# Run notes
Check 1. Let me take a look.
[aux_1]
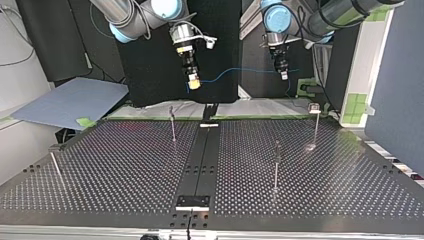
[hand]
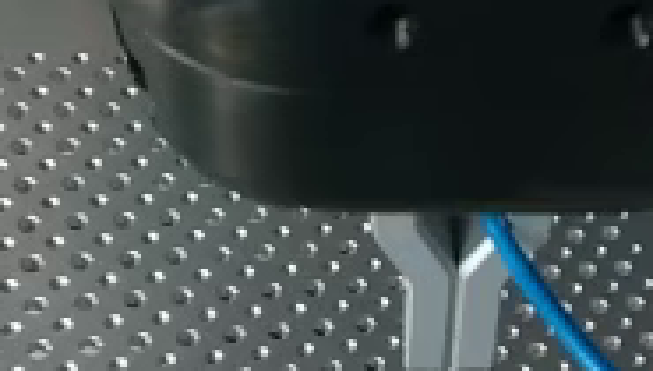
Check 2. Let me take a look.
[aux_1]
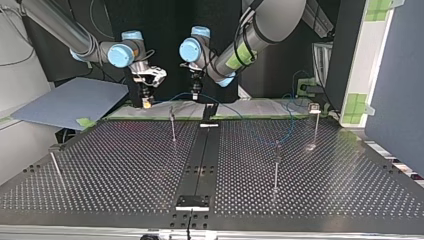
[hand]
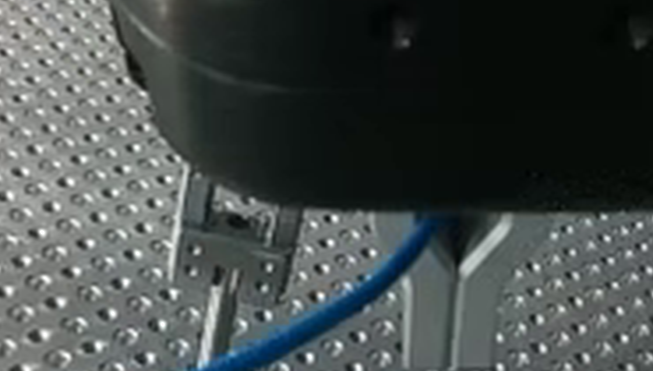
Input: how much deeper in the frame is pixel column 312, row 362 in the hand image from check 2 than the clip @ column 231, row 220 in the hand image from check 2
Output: Looks like 0.144m.
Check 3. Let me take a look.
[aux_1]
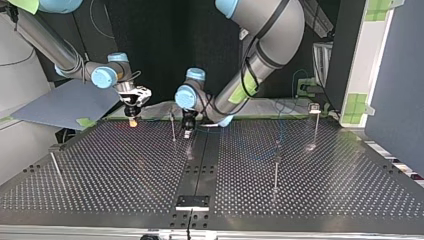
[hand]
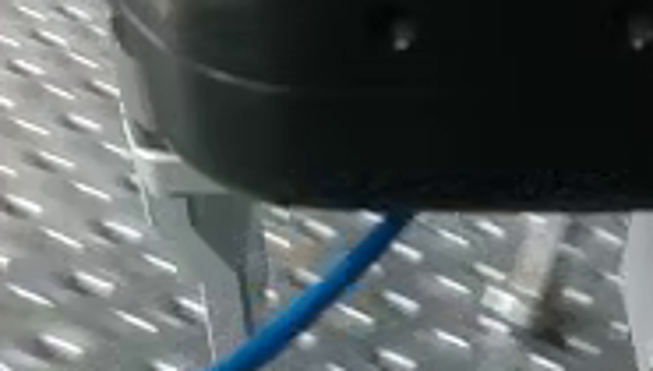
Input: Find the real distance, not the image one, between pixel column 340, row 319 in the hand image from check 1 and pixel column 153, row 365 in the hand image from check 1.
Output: It comes to 0.085m.
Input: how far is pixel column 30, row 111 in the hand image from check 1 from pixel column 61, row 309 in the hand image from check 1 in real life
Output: About 0.102m.
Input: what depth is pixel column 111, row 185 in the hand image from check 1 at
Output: About 0.489m.
